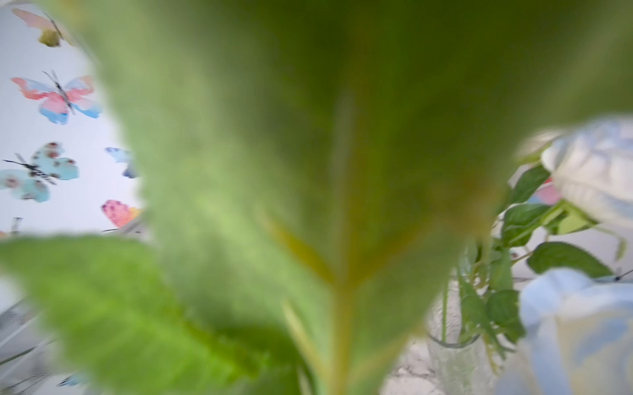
Of the surface at <105, 141> and the surface at <309, 325>, the one nearer the lens is the surface at <309, 325>.
The camera is separated from the surface at <119, 219> by 0.63m.
A string stretched from the surface at <119, 219> to the surface at <348, 353> would measure 0.81m.
The surface at <544, 291> is at a depth of 0.09m.
